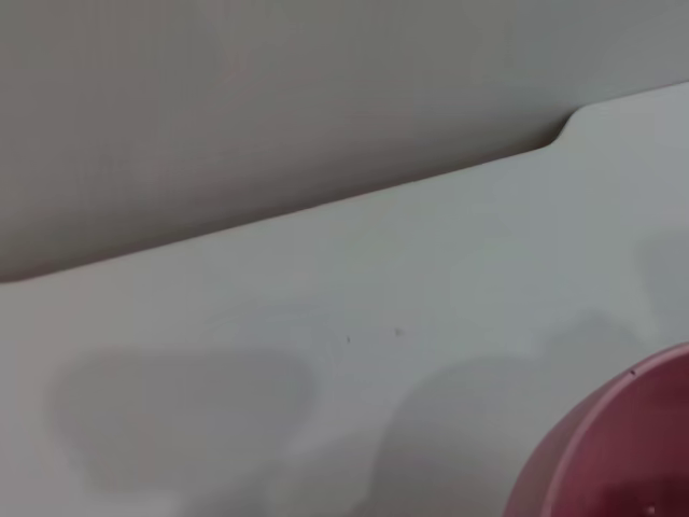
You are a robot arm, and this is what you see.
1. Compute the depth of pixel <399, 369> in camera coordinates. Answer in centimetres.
28.6
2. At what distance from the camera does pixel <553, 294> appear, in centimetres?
32.7
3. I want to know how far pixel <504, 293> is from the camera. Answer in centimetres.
32.2
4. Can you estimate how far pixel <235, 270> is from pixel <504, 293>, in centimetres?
13.1
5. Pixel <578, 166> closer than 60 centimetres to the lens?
Yes
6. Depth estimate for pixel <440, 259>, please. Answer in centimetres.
32.8
